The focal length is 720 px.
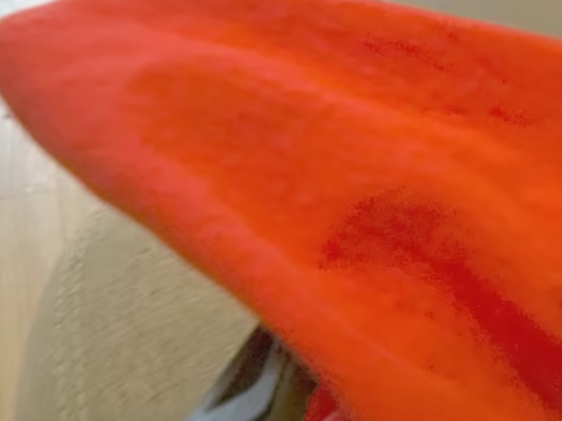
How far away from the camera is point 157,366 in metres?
0.227

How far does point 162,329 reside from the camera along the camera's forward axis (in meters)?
0.238

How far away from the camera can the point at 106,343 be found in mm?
246

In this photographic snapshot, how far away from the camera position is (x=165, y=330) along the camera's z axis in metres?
0.236
